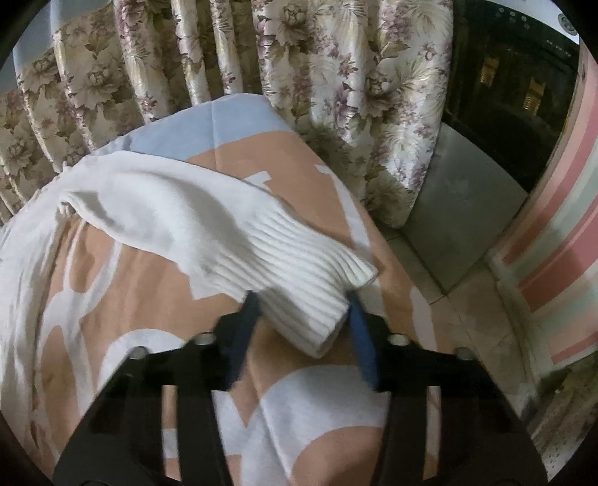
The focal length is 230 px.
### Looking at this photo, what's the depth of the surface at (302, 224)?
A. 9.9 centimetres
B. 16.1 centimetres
B. 16.1 centimetres

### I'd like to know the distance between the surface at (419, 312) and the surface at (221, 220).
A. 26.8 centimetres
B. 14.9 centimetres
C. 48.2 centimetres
B. 14.9 centimetres

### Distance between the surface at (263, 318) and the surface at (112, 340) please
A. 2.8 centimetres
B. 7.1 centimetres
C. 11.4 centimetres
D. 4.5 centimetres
C. 11.4 centimetres

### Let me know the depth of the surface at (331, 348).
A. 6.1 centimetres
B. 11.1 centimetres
B. 11.1 centimetres

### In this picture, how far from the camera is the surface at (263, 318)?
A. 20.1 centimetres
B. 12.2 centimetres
B. 12.2 centimetres

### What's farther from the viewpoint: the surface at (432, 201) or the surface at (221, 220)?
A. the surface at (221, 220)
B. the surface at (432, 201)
B. the surface at (432, 201)

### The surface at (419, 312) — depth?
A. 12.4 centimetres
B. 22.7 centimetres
A. 12.4 centimetres

